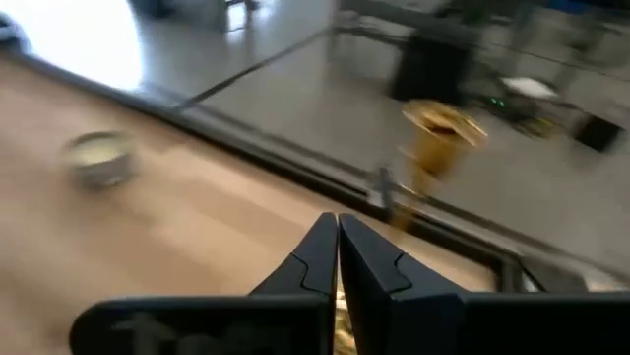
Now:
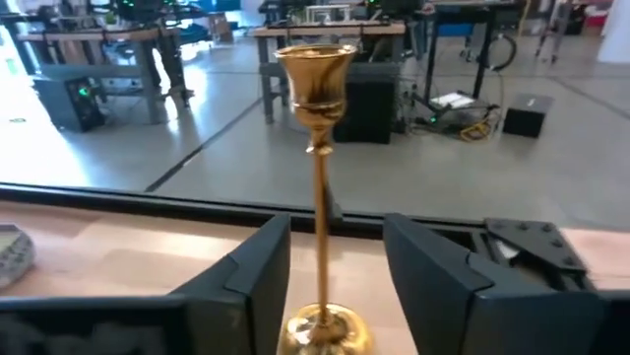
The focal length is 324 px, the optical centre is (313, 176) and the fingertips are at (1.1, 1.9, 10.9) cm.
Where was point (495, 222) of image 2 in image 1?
[531, 259]
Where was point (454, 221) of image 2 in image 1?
[493, 245]
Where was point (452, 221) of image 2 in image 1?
[491, 244]
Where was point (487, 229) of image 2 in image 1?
[522, 264]
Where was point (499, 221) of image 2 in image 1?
[535, 259]
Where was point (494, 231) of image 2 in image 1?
[528, 269]
